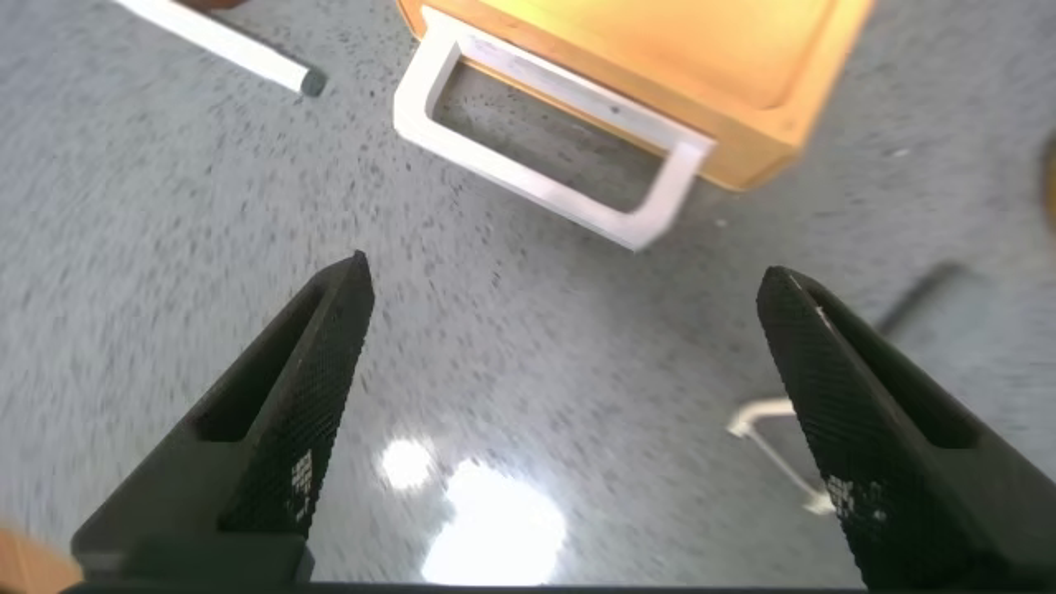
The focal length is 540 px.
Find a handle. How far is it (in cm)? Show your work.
Position in the image: (452, 40)
Edge pixels: (409, 66), (682, 200)
Span in the image = √((682 - 409)² + (200 - 66)²) = 304 px
Actual span ≈ 14.5 cm
Depth = focal length × actual span / span in the image = 540 × 14.5 / 304 = 25.8 cm
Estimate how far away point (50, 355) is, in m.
0.308
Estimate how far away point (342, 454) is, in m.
0.296
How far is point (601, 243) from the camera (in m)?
0.293
